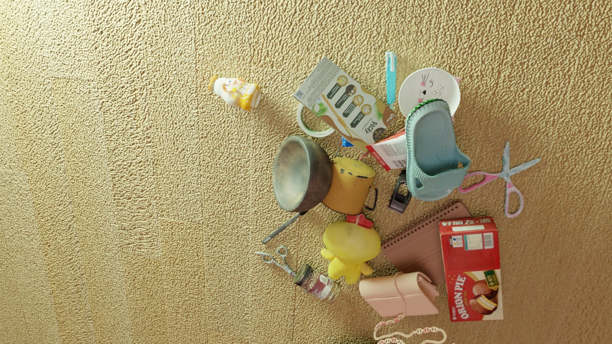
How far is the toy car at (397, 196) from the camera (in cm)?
94.1
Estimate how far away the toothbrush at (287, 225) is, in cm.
106.5
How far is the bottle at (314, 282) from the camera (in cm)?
107.7
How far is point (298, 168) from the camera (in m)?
0.900
